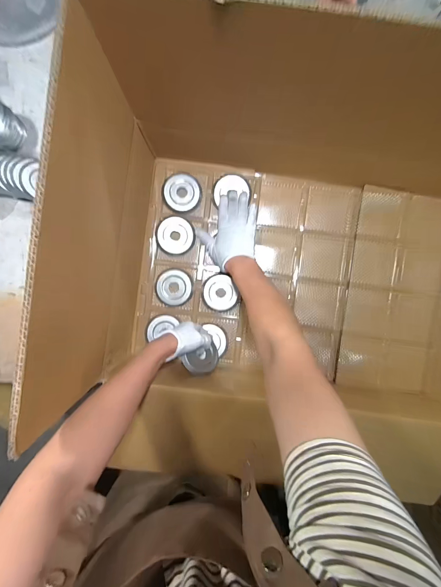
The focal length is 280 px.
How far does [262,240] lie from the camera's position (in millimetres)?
644

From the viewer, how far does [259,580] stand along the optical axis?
0.627 ft

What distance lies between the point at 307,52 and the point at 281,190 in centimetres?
33.8

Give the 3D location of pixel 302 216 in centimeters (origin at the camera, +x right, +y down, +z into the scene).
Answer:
(18.1, -17.2, 62.1)

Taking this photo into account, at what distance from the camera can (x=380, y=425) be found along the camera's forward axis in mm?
551

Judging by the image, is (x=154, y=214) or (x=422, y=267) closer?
(x=154, y=214)

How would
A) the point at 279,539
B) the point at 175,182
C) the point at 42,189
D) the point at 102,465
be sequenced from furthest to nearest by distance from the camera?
the point at 175,182 > the point at 102,465 > the point at 42,189 > the point at 279,539

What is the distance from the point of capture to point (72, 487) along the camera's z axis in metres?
0.303

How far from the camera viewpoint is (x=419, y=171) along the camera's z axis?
53.0cm

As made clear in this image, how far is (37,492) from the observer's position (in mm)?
279

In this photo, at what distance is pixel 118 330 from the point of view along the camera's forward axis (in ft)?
1.761

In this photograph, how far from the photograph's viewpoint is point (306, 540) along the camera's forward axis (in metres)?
0.200

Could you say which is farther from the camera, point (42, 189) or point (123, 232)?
point (123, 232)

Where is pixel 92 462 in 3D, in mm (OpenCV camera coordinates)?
(-150, 199, 329)

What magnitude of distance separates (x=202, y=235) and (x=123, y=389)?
356mm

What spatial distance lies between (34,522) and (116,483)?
462 mm

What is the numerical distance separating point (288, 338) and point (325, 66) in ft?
2.213

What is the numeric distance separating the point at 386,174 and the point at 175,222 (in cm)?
45.6

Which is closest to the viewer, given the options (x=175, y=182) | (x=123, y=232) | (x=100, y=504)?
(x=100, y=504)

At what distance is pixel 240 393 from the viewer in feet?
1.654

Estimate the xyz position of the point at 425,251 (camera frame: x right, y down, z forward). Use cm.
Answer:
(49.8, -10.2, 68.1)

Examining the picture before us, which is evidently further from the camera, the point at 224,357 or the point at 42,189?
the point at 224,357

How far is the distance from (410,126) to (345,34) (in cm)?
26.5
